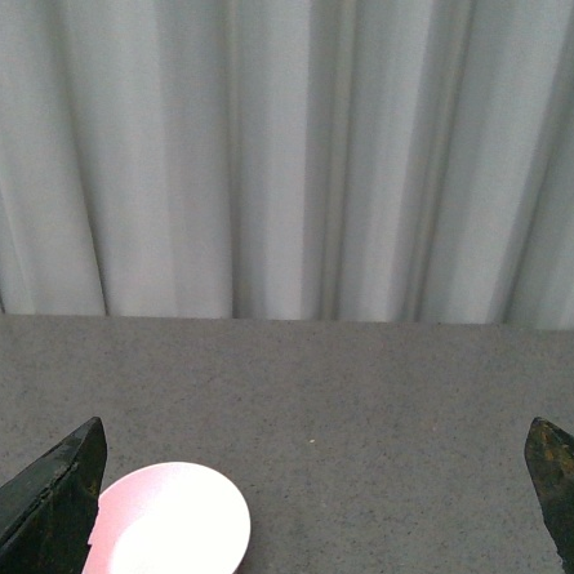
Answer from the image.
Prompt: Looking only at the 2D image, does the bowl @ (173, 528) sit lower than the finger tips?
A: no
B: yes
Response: B

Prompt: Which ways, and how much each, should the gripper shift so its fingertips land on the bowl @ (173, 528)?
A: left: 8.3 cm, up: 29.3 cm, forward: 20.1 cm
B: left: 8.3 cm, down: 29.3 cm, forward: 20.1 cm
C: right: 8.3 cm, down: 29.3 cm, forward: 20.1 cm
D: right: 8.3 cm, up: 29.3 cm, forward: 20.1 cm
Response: B

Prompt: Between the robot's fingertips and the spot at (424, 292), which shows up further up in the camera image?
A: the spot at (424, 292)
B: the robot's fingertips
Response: A

